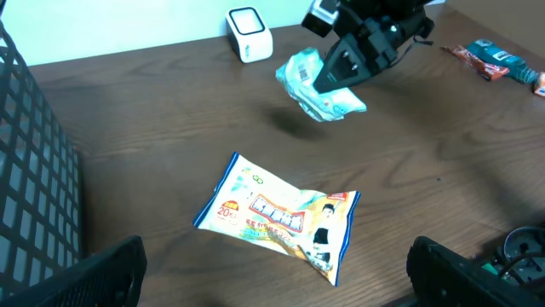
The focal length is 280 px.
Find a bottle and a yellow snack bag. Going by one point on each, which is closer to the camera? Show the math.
Bottle: at (483, 48), depth ≈ 77.0 cm
Yellow snack bag: at (292, 220), depth ≈ 41.4 cm
Depths: 41.4 < 77.0
Answer: yellow snack bag
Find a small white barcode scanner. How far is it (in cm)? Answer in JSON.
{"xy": [249, 33], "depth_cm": 64.9}
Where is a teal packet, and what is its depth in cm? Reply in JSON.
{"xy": [326, 106], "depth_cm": 38.6}
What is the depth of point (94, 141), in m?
0.50
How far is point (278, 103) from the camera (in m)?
0.60
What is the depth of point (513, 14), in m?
0.82
